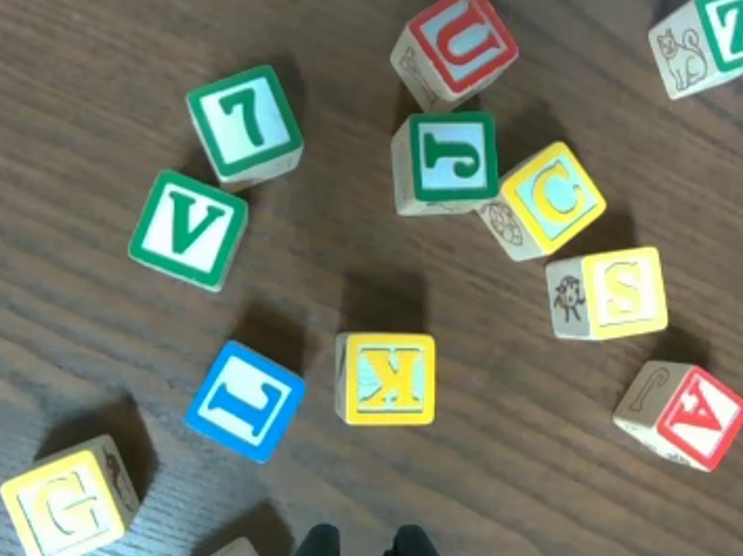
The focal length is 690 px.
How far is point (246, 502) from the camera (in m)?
0.249
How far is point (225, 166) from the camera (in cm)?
21.8
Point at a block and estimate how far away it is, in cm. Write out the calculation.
Location: (454, 51)
Edges: (403, 82), (499, 19)
Apparent span = √((499 - 403)² + (82 - 19)²) = 115 px
Actual span ≈ 4.0 cm
Distance from the camera = focal length · actual span / apparent span = 690 · 4.0 / 115 = 24.0 cm
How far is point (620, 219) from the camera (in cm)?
27.2
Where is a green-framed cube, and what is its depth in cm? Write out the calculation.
Location: (244, 122)
Edges: (204, 145), (290, 111)
Apparent span = √((290 - 204)² + (145 - 111)²) = 92 px
Actual span ≈ 3.0 cm
Distance from the camera = focal length · actual span / apparent span = 690 · 3.0 / 92 = 22.5 cm
